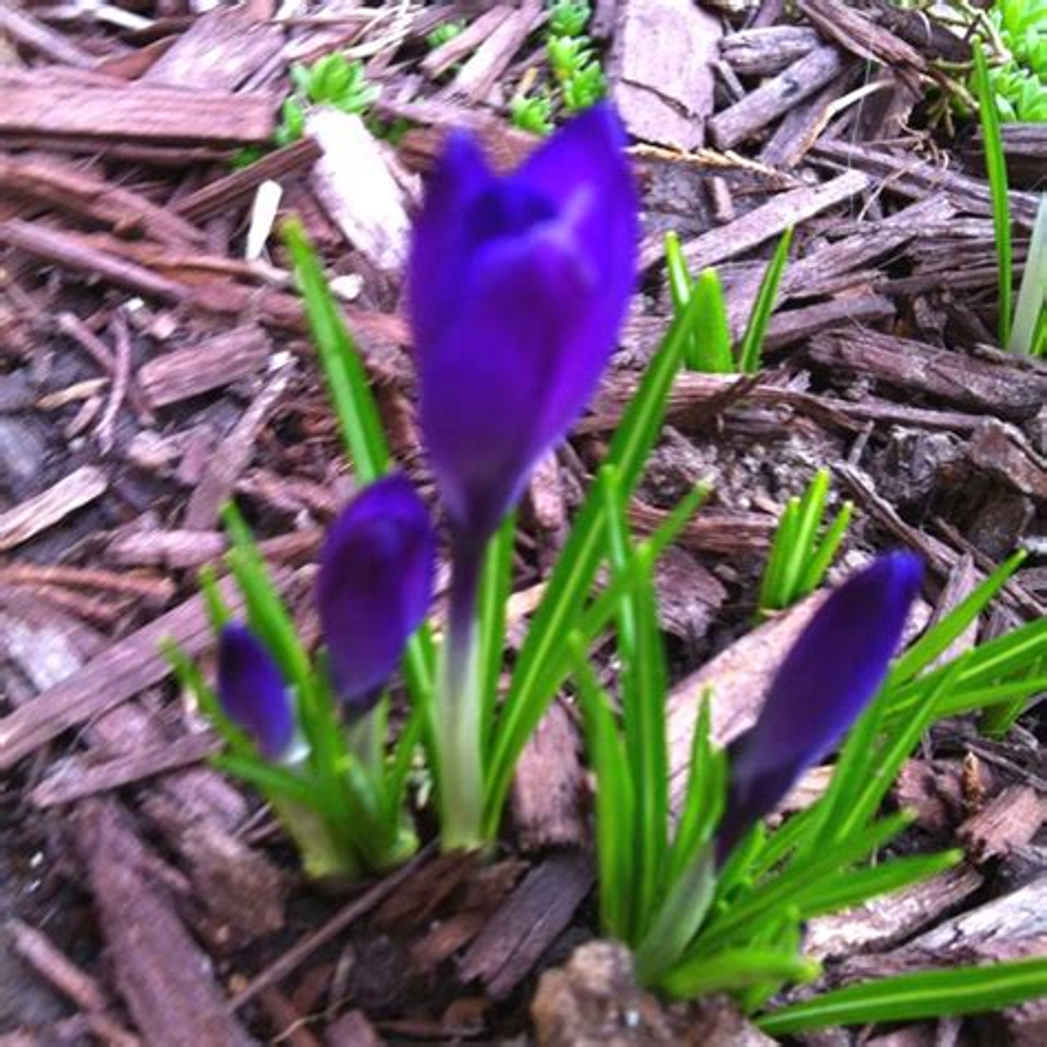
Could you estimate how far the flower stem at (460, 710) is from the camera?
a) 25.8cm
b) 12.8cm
a
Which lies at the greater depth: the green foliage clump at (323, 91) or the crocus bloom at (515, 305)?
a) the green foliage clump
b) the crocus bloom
a
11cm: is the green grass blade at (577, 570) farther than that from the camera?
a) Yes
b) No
a
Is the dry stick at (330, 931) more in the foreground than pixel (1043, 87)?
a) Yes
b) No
a
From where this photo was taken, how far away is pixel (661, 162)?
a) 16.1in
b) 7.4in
a
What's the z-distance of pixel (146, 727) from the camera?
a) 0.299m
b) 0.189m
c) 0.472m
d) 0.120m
a
